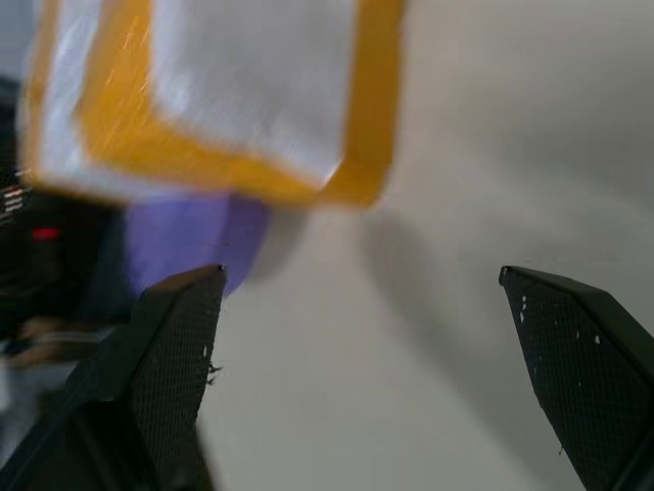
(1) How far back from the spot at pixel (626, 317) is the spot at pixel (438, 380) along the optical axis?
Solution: That's about 3.0 inches.
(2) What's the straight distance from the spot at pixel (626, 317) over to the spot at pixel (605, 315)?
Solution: approx 0.2 inches
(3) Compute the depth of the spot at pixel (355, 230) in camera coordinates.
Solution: It's roughly 7.5 inches from the lens.
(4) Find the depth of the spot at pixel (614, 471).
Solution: It's roughly 2.5 inches from the lens.
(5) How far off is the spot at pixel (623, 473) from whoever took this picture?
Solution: Maybe 2.4 inches.
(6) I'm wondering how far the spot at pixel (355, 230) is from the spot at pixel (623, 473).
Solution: It comes to 5.5 inches.
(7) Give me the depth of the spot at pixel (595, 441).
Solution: Depth: 2.7 inches.
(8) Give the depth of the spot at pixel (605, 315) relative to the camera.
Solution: Looks like 2.8 inches.
